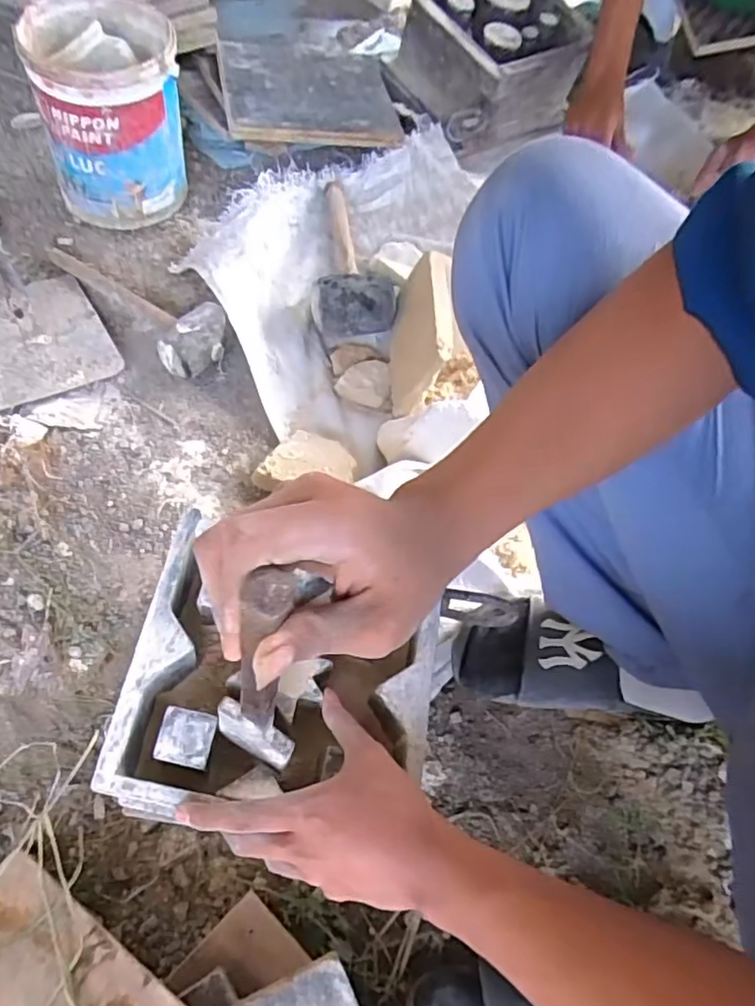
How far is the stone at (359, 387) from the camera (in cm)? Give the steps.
Edges: (334, 385), (391, 385)
True size: about 7.1 cm
Apparent size = 391 - 334 = 57 px
Focal length: about 620 px
Depth = focal length * true size / apparent size = 620 * 7.1 / 57 = 77.2 cm
